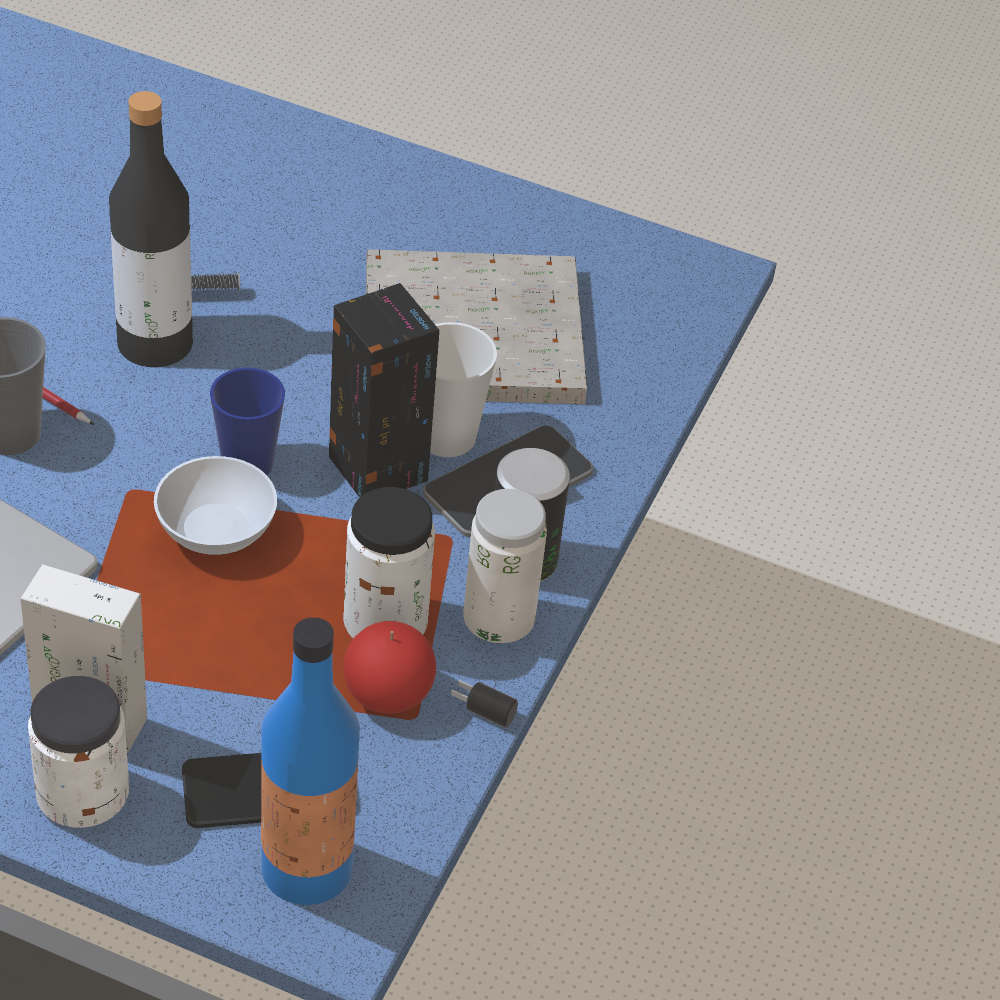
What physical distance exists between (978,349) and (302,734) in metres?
2.299

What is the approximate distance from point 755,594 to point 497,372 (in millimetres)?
1172

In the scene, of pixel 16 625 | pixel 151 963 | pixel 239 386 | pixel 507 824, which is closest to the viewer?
pixel 16 625

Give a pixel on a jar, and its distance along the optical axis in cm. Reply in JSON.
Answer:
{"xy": [388, 560], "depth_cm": 201.4}

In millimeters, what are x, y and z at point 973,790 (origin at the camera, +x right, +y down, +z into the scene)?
(649, 398, 3197)

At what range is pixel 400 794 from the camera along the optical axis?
200.0cm

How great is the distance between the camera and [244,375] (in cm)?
221.5

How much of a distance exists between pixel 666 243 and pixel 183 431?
59.2 cm

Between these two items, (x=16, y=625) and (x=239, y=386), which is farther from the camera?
(x=239, y=386)

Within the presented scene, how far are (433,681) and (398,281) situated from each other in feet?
1.786

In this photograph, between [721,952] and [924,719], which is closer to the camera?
[721,952]

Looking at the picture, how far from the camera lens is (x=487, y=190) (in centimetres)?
257.4

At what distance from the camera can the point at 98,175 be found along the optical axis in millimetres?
2541

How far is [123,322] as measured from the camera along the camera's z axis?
2.312 m

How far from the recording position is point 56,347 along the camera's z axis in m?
2.350

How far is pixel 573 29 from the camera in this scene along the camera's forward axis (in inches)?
171.78

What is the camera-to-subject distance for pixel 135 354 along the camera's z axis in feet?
7.651

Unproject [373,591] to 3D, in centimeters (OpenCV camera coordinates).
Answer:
(-11.1, 8.0, 204.5)
